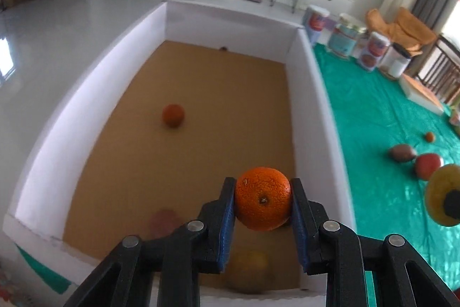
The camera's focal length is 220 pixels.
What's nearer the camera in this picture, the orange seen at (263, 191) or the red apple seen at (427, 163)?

The orange.

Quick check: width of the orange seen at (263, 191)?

3 centimeters.

